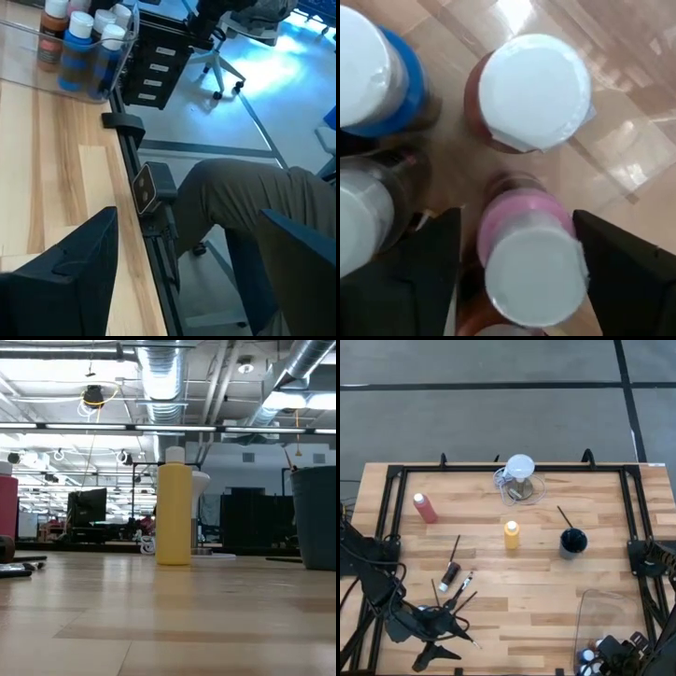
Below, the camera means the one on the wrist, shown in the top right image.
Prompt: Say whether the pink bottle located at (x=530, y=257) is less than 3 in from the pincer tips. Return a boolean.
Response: True

